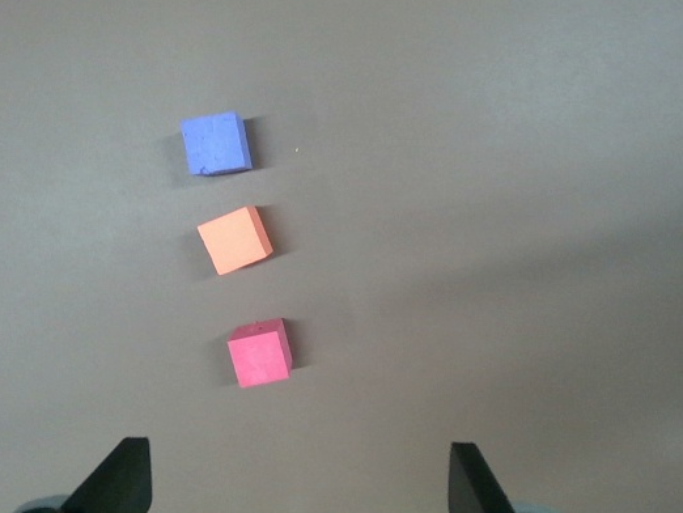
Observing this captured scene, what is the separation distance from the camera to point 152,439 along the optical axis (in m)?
0.65

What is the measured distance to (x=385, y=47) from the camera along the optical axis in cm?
60.1

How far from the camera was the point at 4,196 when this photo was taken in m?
0.60

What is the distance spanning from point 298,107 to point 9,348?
473 millimetres

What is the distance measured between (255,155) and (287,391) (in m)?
0.30

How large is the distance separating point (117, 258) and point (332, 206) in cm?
27.4

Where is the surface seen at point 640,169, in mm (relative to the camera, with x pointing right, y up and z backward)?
(366, 106, -630)

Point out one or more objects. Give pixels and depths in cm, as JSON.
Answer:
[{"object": "pinkish-red cube", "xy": [259, 355], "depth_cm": 58.4}, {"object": "purple-blue cube", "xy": [216, 143], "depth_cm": 55.1}, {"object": "orange block", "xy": [234, 241], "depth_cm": 55.9}]

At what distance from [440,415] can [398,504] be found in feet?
0.46

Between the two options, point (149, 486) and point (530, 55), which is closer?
point (149, 486)

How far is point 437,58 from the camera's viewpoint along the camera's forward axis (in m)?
0.60

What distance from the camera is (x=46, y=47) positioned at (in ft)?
1.92

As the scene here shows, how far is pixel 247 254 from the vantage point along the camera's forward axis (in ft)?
1.84

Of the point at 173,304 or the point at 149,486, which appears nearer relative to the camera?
the point at 149,486

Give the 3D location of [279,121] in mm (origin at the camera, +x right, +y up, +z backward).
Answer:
(-74, 160, -607)

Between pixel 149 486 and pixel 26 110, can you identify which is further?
pixel 26 110

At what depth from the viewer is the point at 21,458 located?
0.65 meters

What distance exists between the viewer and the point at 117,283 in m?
0.62
